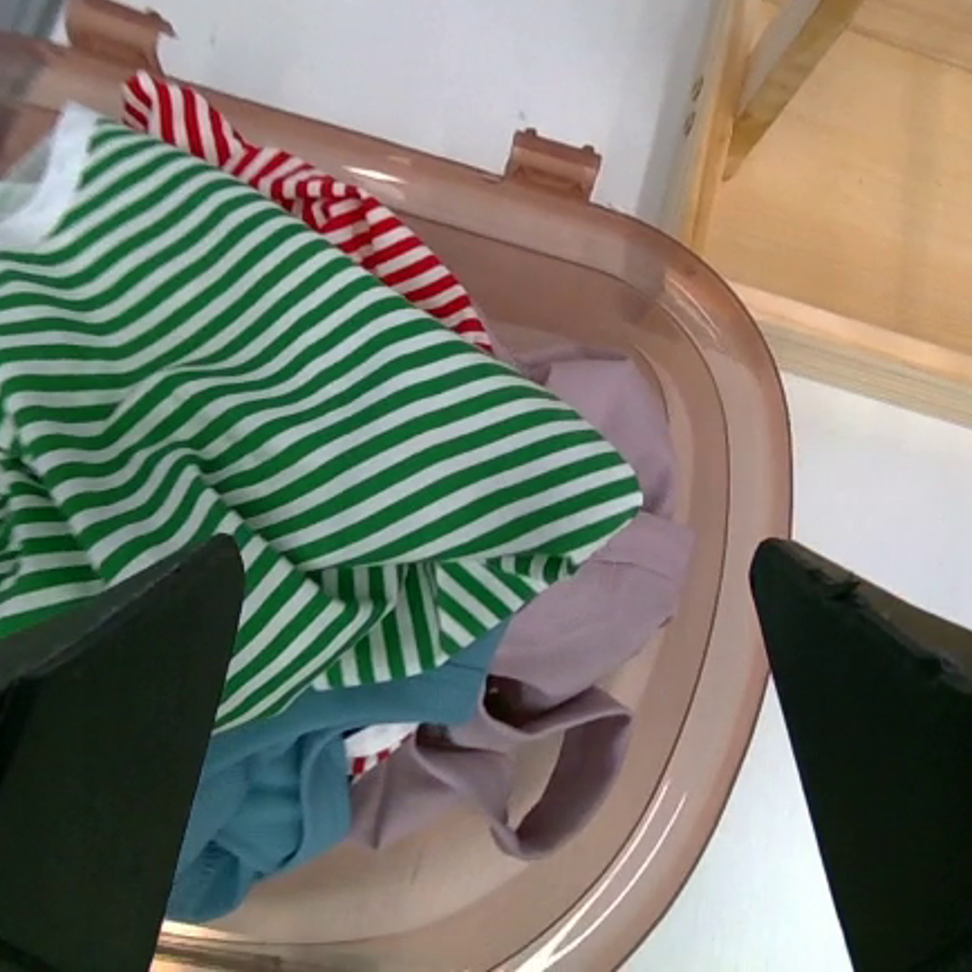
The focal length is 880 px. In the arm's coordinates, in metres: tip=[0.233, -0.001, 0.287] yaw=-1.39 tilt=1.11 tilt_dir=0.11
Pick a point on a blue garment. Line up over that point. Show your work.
Blue garment: at (272, 809)
Going straight down, the gripper lands at: (451, 601)
Gap right in the image ≈ -0.057 m
Gap up in the image ≈ -0.070 m
Image right, in the arm's axes = (cos(yaw), sin(yaw)) = (cos(-1.39), sin(-1.39)) = (0.180, -0.984)
Image up, in the arm's axes = (-sin(yaw), cos(yaw)) = (0.984, 0.180)
Move = gap right * image right + gap up * image up = -0.057 * (0.180, -0.984) + (-0.070) * (0.984, 0.180) = (-0.079, 0.043) m
Goal = tip + move = (0.233, -0.001) + (-0.079, 0.043) = (0.154, 0.042) m
Length of the move = sqrt((-0.079)^2 + 0.043^2) = 0.090 m
Lined up before moving (within 0.02 m)? 0.090 >= 0.02, so no
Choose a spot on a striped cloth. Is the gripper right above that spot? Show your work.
Striped cloth: at (166, 110)
Going straight down, the gripper lands at: (451, 601)
Gap right in the image ≈ -0.109 m
Gap up in the image ≈ 0.178 m
Image right, in the arm's axes = (cos(yaw), sin(yaw)) = (cos(-1.39), sin(-1.39)) = (0.180, -0.984)
Image up, in the arm's axes = (-sin(yaw), cos(yaw)) = (0.984, 0.180)
Move = gap right * image right + gap up * image up = -0.109 * (0.180, -0.984) + 0.178 * (0.984, 0.180) = (0.156, 0.139) m
Goal = tip + move = (0.233, -0.001) + (0.156, 0.139) = (0.389, 0.138) m
Length of the move = sqrt(0.156^2 + 0.139^2) = 0.209 m
Lined up (within 0.02 m)? 0.209 >= 0.02, so no
